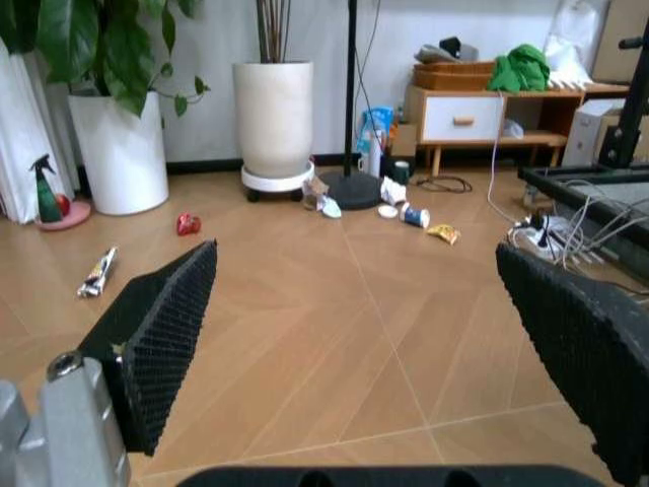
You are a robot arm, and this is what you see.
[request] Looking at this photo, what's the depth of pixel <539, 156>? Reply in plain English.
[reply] Looks like 2.24 m.
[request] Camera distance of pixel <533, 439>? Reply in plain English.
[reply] Approximately 0.70 m.
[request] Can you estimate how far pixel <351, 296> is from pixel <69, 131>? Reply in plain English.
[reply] It comes to 1.70 m.
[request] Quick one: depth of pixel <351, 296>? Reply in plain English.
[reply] That's 1.09 m.
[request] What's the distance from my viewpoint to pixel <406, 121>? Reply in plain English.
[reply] 2.07 m, roughly.
